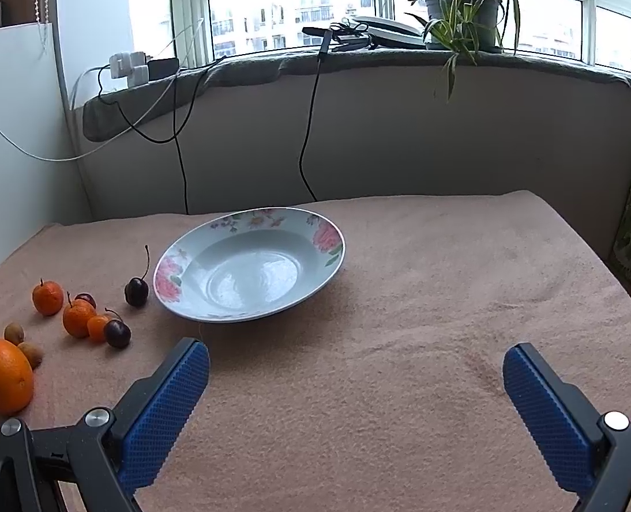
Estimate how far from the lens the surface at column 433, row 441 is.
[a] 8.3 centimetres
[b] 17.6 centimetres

[b]

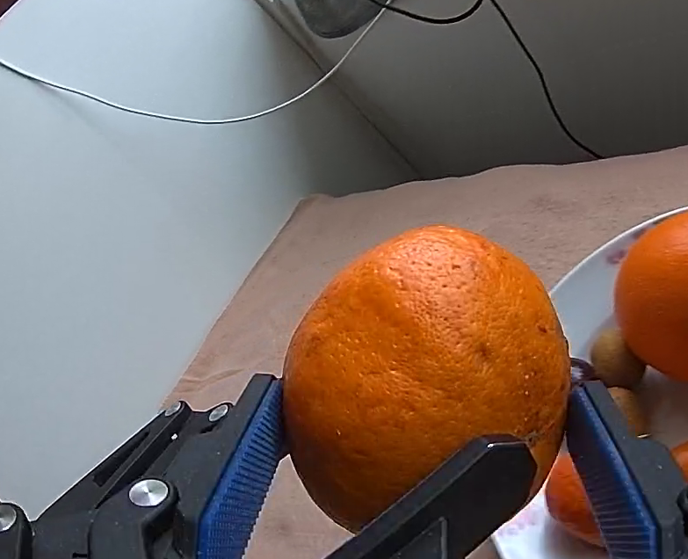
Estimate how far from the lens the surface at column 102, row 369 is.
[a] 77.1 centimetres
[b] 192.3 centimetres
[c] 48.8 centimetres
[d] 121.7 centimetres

[c]

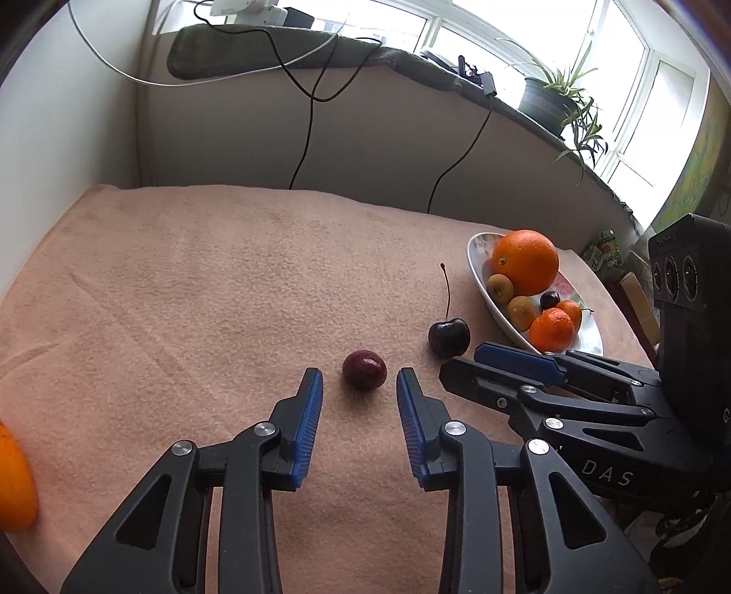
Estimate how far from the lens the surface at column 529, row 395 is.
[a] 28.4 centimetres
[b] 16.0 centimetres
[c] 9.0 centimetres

[c]

